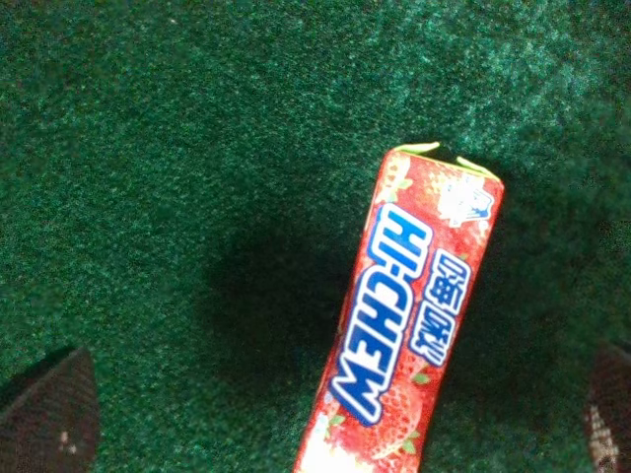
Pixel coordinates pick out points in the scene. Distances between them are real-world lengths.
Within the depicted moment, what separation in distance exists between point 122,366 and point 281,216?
56 millimetres

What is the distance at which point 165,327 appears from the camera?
0.152 meters

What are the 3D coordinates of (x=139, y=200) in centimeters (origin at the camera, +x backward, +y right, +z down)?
(-15.0, -4.4, -0.8)

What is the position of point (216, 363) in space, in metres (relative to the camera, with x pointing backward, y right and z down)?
(-0.152, -0.025, 0.033)

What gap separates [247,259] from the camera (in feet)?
0.494

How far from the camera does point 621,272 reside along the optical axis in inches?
5.99

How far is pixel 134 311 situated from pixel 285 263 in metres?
0.040

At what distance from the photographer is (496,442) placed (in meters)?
0.153

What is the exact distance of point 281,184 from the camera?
0.489 ft

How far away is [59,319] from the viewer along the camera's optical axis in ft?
0.501

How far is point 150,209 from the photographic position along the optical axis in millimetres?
150

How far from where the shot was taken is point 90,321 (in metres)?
0.153
